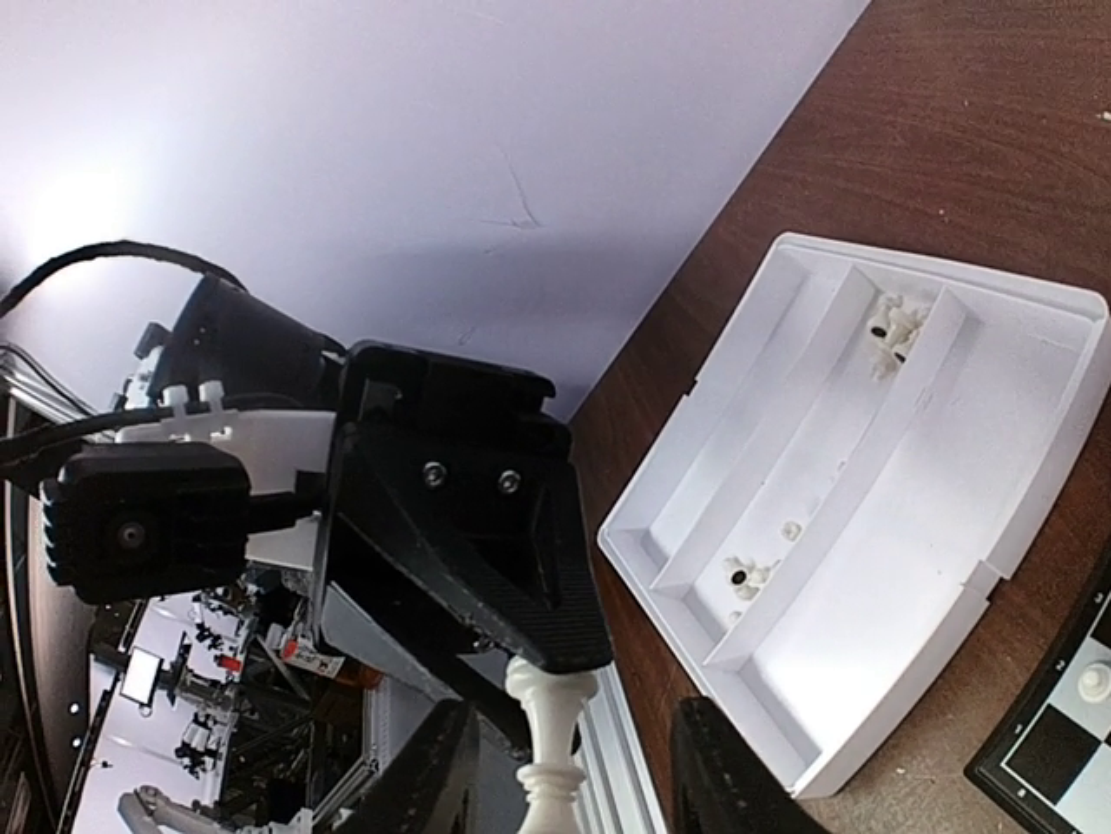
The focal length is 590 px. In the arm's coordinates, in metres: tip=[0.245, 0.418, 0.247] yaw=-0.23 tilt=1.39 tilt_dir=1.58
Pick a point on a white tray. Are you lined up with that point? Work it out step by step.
White tray: at (920, 476)
Going straight down, the gripper lands at: (980, 766)
Gap right in the image ≈ 0.025 m (measured in the arm's xy plane; from this camera angle, the point appears left of the landing spot)
Gap up in the image ≈ 0.156 m
Image right, in the arm's axes = (cos(yaw), sin(yaw)) = (cos(-0.23), sin(-0.23)) = (0.974, -0.228)
Image up, in the arm's axes = (-sin(yaw), cos(yaw)) = (0.228, 0.974)
Move = gap right × image right + gap up × image up = 0.025 × (0.974, -0.228) + 0.156 × (0.228, 0.974) = (0.060, 0.146) m
Target = tip + move = (0.245, 0.418) + (0.060, 0.146) = (0.305, 0.564) m
Distance to move = √(0.060² + 0.146²) = 0.158 m
Lined up (within 0.02 m)? 0.158 ≥ 0.02, so no
